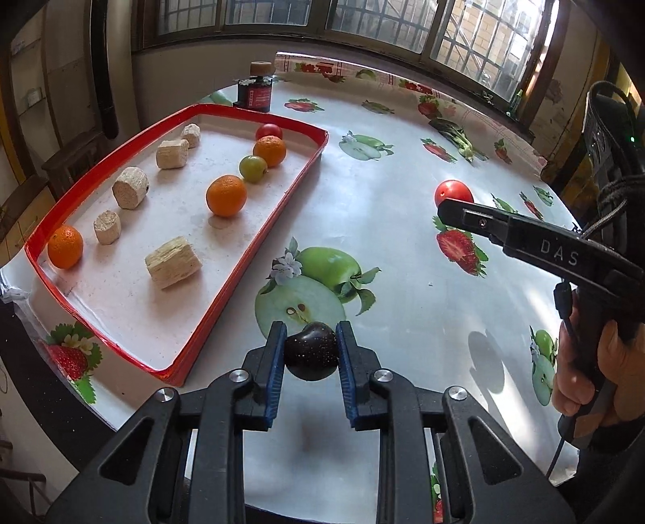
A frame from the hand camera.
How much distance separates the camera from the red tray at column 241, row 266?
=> approx. 14.7 cm
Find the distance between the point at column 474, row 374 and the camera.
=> approx. 15.1 cm
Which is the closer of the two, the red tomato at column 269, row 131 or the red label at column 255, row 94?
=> the red tomato
